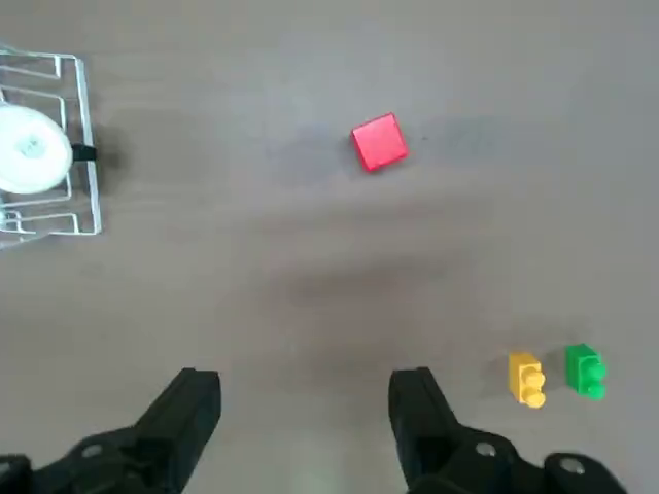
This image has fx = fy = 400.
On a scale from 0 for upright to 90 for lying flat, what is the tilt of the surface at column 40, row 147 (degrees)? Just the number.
47

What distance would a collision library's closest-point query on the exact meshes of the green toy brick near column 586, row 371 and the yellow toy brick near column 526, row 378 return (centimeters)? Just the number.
5

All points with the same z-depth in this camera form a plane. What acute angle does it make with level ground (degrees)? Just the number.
13

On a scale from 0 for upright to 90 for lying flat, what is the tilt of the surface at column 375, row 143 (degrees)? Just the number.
89

